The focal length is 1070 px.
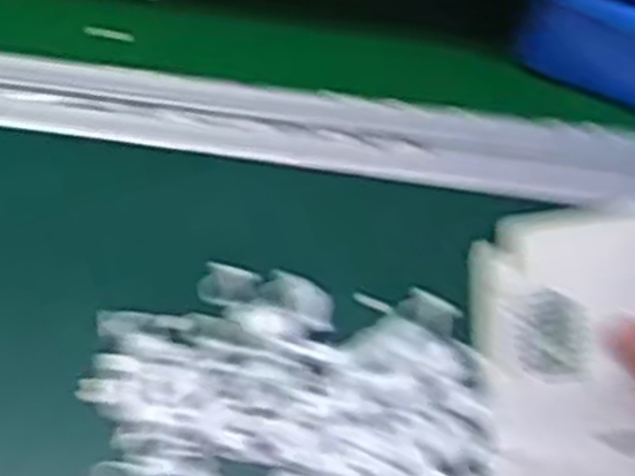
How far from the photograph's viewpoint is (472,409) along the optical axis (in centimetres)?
47.3

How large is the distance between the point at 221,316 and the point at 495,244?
133 millimetres

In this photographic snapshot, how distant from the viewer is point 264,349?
0.462 m

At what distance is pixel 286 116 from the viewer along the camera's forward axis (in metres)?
0.533

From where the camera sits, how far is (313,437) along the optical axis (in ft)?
1.474

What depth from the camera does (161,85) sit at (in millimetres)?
521

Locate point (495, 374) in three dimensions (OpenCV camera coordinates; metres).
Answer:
(0.075, 0.059, 0.483)

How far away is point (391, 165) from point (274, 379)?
0.130 m

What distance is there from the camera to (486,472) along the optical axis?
0.469m

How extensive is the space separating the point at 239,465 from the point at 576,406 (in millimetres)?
143

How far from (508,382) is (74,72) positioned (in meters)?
0.246

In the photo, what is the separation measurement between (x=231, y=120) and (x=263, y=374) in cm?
13.4

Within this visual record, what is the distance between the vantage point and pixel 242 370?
0.458m

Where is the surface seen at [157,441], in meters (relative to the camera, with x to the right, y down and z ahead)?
(-0.066, 0.083, 0.434)

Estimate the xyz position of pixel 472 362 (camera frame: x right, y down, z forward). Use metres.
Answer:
(0.065, 0.054, 0.480)

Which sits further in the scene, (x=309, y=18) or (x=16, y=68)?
(x=309, y=18)

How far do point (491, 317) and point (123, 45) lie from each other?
221mm

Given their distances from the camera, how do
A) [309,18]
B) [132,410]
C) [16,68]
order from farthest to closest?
[309,18] > [16,68] > [132,410]

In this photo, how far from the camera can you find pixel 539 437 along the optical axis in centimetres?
46.9

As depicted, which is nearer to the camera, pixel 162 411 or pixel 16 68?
pixel 162 411

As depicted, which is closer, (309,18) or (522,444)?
(522,444)

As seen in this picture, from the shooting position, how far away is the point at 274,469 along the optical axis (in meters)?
0.441

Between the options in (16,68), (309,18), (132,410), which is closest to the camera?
(132,410)
